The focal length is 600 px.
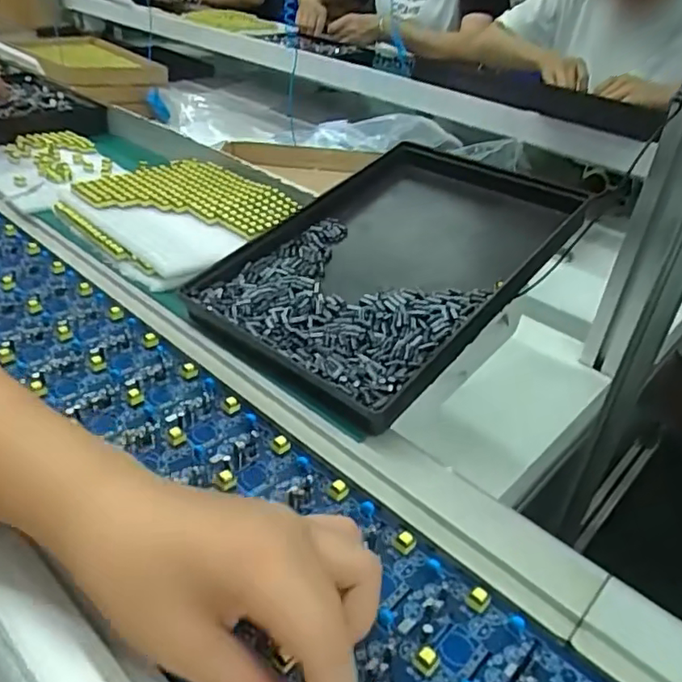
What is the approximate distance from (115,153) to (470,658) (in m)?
0.709

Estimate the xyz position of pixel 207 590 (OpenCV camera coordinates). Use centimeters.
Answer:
(-4.8, 8.9, 21.6)

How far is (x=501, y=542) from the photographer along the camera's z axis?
0.328 m

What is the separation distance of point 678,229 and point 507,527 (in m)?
0.379

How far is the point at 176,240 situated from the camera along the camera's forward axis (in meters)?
0.528

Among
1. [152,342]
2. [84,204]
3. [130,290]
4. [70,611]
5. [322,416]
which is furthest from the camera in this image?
[84,204]

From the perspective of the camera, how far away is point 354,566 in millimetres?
252

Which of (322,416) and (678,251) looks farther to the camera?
(678,251)

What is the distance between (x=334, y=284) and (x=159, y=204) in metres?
0.216

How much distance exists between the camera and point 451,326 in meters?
0.427

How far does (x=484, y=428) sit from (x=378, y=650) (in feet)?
1.018

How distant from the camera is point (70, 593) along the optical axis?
0.910 feet

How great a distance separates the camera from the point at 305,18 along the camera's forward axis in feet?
4.439

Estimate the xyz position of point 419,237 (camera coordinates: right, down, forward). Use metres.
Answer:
(0.067, -0.088, 0.511)

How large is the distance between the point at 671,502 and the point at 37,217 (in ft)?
4.615

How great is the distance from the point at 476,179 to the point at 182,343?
307mm

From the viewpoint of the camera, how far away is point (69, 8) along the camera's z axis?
1577 millimetres

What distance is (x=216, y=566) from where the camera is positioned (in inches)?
8.51

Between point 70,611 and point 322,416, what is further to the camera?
point 322,416

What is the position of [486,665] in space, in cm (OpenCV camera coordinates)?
(6.7, 15.0, 27.9)

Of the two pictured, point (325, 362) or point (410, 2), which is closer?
point (325, 362)

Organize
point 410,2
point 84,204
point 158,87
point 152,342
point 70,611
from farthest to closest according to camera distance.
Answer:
point 410,2 → point 158,87 → point 84,204 → point 152,342 → point 70,611

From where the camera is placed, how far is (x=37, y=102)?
0.828 m
